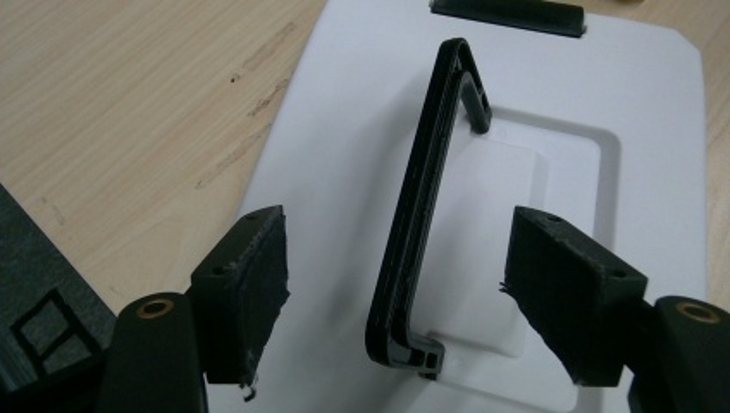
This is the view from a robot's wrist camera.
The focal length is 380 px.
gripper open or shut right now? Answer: The gripper is open.
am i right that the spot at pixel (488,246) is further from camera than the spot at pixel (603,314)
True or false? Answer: True.
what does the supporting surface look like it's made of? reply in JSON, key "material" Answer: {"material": "wood or wood-effect laminate"}
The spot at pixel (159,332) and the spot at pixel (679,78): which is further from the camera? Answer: The spot at pixel (679,78).
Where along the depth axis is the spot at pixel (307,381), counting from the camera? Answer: Around 13 centimetres.
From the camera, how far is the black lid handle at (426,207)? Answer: Around 11 centimetres.
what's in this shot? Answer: Two black gripper fingers on either side of a raised black handle on a white case or lid, which rests on a light wood-grain surface.
